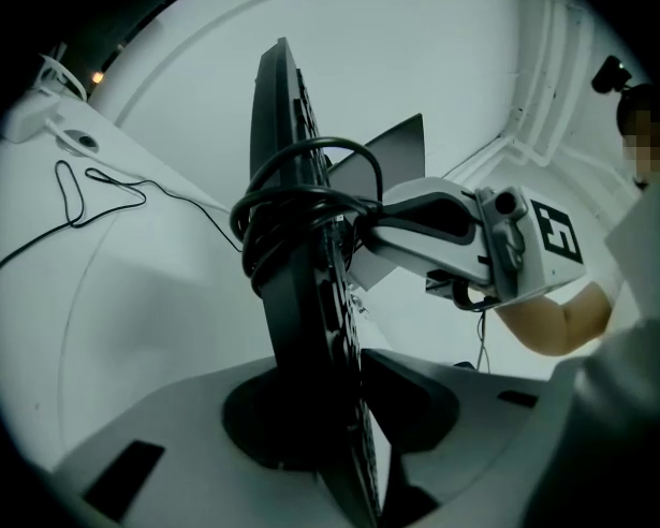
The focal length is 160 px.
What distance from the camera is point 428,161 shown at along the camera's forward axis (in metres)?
0.672

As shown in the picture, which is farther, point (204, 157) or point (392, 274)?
point (392, 274)

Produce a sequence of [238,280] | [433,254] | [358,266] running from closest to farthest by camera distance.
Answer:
[433,254], [238,280], [358,266]

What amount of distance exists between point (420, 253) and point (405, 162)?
0.354 metres

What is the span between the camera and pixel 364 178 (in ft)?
1.035

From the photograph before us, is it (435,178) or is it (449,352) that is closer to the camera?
(435,178)

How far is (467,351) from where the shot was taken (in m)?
0.882

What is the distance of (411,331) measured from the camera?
101.1cm

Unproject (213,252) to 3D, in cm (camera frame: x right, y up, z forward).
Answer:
(-17.4, 1.7, 21.1)

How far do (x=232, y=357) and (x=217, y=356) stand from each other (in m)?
0.017

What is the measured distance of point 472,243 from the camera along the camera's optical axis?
9.7cm

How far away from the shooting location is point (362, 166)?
0.292 metres

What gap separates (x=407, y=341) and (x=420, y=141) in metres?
1.164

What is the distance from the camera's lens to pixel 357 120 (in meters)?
0.392

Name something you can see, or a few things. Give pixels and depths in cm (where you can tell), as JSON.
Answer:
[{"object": "keyboard", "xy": [301, 316], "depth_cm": 5.6}, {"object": "coiled cable", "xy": [272, 232]}]

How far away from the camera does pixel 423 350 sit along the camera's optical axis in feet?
3.212

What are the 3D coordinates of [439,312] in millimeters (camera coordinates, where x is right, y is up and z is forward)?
(765, -342, 967)

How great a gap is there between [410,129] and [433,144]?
1.787 feet
